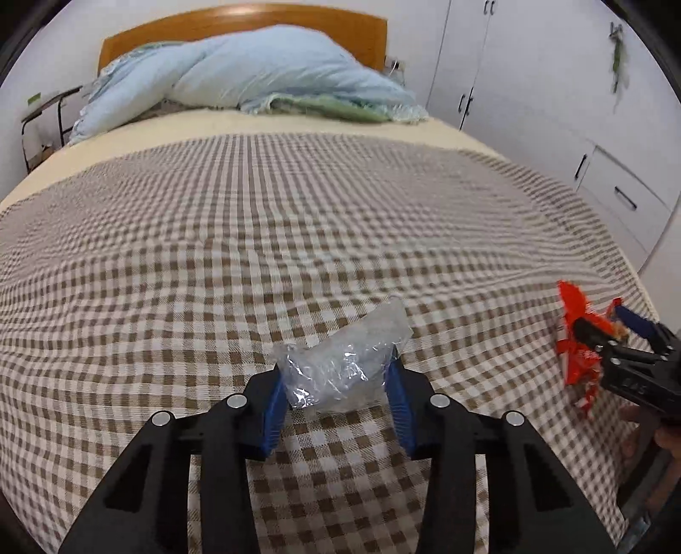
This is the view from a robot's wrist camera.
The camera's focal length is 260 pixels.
Operator: Hey, which is nearer the camera, the checked bedspread near (297, 222) or the light blue quilt near (264, 68)?
Robot: the checked bedspread
Operator: Is the surface at (230, 287) farther from the camera than the surface at (143, 206), or is it the other way around?
Robot: the surface at (143, 206)
Operator: What distance is the surface at (231, 90) from the camera at in m? A rough figure will do.
Robot: around 0.56 m
Operator: Calculate the distance from the light blue quilt near (264, 68) to the checked bedspread near (297, 222). Give it in m. A rough figure will do.
Robot: around 0.64 m
Operator: How far is the surface at (273, 335) away from the surface at (218, 265) in m? A rough figure will do.
Robot: around 0.07 m
Operator: Tell me how far it is between the surface at (230, 287) and the surface at (231, 90). Give it in m. A rough figure will do.
Robot: around 0.74 m
Operator: What's the camera depth reading for the surface at (396, 473) in m? A rough figure will do.
Robot: around 0.10 m
Operator: Looking at this photo, is the surface at (273, 335) or the surface at (218, 265) farther from where the picture was taken?
Robot: the surface at (218, 265)
